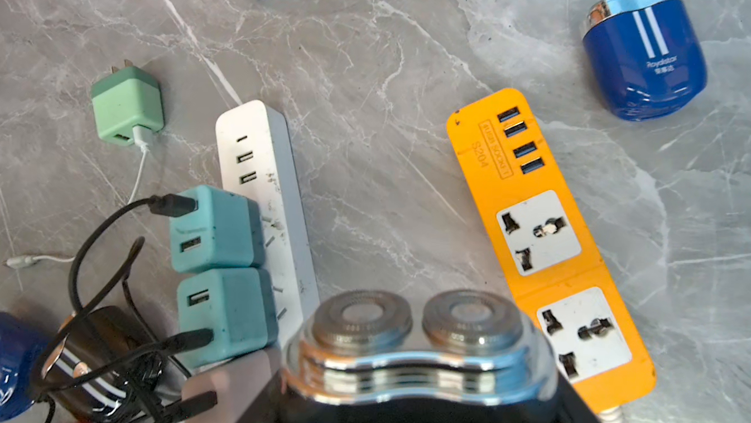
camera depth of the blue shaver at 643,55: 20.8 cm.
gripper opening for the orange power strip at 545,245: 4.8 cm.
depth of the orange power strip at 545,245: 19.6 cm.
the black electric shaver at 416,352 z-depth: 6.5 cm.
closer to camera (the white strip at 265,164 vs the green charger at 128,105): The white strip.
